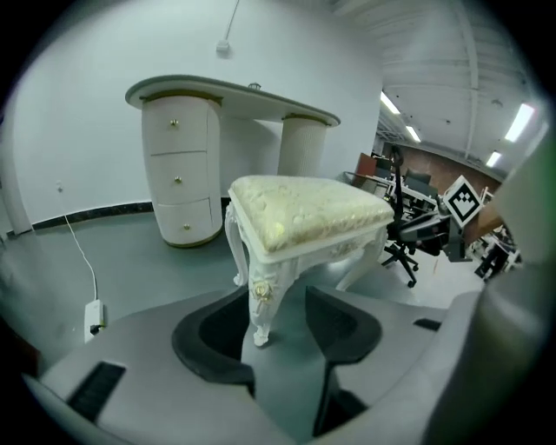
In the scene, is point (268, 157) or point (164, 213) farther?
point (268, 157)

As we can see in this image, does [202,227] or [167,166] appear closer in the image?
[167,166]

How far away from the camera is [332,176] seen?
147.6cm

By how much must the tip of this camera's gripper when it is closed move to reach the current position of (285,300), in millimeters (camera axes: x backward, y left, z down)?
(-383, -18, 267)

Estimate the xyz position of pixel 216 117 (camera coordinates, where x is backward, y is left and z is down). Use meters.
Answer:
(-0.483, 0.291, -0.492)

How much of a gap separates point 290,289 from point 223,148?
1073mm

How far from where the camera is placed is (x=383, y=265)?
3.764 ft

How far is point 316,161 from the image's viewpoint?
0.786 m

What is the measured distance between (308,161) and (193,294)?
0.906m

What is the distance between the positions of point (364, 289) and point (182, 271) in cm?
87.6

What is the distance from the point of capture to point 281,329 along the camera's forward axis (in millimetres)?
386

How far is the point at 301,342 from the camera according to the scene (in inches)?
13.63

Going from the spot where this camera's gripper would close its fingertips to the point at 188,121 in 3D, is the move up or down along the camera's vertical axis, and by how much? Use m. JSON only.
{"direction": "up", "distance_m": 0.450}

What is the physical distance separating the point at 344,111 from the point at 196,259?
5.494 feet

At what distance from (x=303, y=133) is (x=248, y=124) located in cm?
51.3

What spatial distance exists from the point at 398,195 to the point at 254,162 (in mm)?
1313

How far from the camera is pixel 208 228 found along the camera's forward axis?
0.670 metres

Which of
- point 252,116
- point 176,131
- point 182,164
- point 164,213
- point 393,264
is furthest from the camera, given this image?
point 393,264

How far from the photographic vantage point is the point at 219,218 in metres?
0.762

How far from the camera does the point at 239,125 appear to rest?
86.2 centimetres

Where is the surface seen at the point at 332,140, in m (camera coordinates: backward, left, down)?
(-1.219, -0.573, -0.887)

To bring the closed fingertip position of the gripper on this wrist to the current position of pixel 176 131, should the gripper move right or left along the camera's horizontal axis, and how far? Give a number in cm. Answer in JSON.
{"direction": "left", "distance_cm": 39.9}

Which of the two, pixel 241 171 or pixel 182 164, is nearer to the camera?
pixel 182 164

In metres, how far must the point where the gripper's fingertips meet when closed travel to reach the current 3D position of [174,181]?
0.613

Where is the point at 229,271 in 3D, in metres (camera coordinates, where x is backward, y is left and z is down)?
(-0.553, 0.223, 0.222)

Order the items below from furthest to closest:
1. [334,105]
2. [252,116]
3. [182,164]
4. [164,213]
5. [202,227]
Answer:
[334,105] > [252,116] > [202,227] > [164,213] > [182,164]

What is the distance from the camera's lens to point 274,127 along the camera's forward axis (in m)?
0.972
